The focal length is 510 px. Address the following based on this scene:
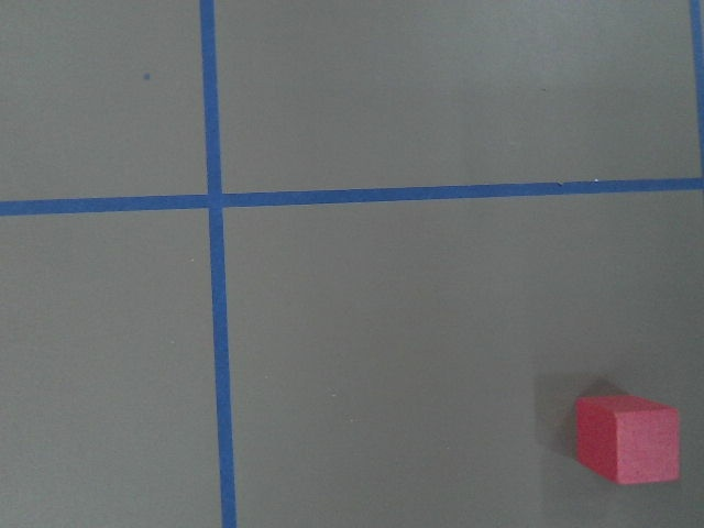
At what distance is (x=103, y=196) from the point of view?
35.9 cm

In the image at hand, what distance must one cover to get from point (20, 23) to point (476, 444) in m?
0.450

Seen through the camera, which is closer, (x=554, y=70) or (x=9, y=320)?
(x=9, y=320)

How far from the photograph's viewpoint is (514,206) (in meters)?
0.401

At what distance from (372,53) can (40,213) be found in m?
0.266

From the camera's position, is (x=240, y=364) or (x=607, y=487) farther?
(x=607, y=487)

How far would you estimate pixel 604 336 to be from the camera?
408 millimetres

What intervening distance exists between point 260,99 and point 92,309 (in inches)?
7.52

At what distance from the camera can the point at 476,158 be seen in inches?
15.65

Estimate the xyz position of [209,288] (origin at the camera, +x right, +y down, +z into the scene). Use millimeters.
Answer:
(-102, 16, 366)

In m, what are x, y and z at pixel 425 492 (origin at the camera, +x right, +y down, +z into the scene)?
(0.055, 0.170, 0.383)

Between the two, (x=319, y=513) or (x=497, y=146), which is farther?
(x=497, y=146)

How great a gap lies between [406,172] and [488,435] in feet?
0.692

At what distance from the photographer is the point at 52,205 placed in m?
0.354

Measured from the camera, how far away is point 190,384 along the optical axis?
363 millimetres

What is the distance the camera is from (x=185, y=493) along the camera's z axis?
0.359 metres

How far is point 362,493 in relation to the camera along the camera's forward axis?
377mm

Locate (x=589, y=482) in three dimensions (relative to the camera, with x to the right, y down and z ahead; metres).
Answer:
(0.187, 0.171, 0.402)

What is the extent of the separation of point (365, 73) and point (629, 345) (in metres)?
0.301

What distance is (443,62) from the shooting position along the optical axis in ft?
1.301

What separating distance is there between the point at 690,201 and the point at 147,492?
0.478 metres
